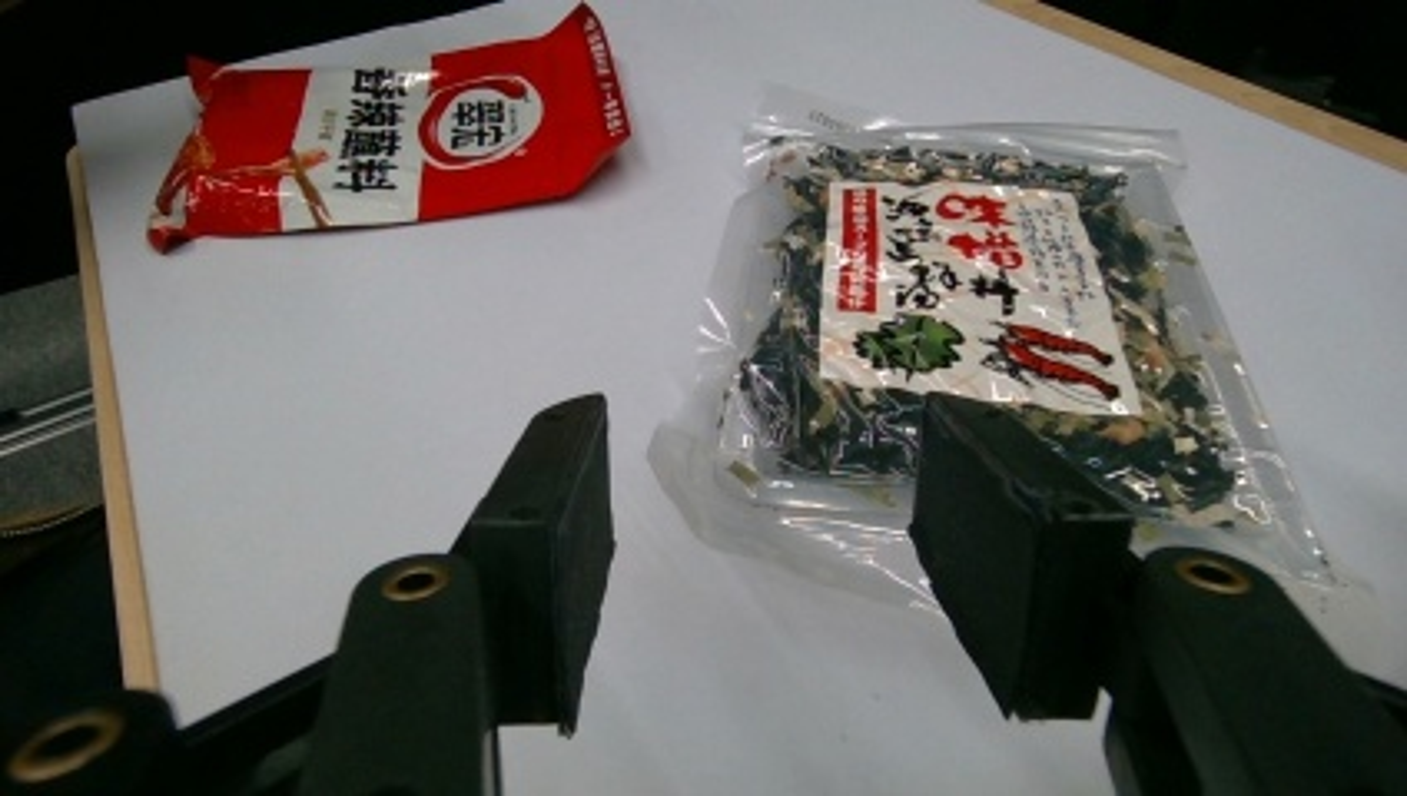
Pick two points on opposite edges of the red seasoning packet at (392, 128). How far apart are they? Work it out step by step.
Actual size ~ 20.1 cm
Edges: (175, 160), (619, 96)
Apparent size = sqrt((619 - 175)**2 + (160 - 96)**2) = 449 px
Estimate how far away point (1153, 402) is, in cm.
22.3
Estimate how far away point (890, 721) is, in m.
0.177
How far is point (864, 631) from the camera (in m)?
0.192
